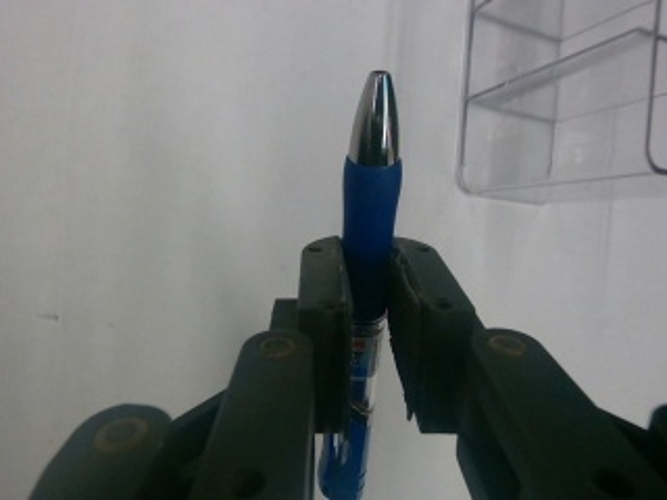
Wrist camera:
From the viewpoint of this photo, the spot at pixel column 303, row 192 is 7.3 in away.
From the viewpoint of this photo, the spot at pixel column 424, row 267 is 3.6 in away.
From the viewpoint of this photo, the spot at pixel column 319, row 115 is 7.4 in away.
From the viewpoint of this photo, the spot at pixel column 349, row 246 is 3.8 in away.
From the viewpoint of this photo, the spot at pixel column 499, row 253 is 9.0 in away.
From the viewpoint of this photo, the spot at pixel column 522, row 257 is 9.2 in away.
